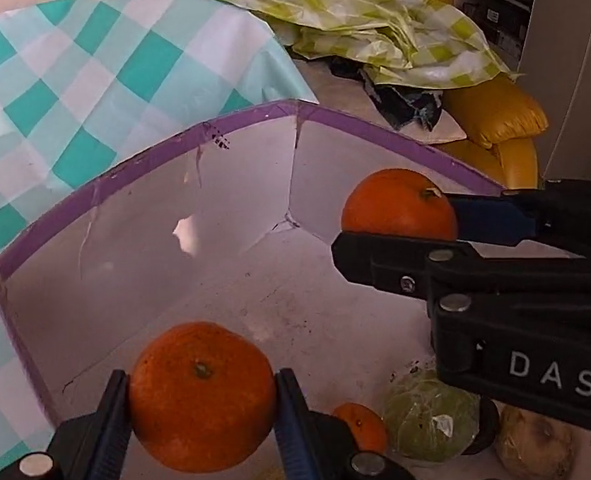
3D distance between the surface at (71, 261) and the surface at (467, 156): 95.6cm
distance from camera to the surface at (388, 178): 15.6cm
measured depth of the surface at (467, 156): 97.1cm
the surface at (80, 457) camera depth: 7.1cm
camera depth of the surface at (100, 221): 21.6cm
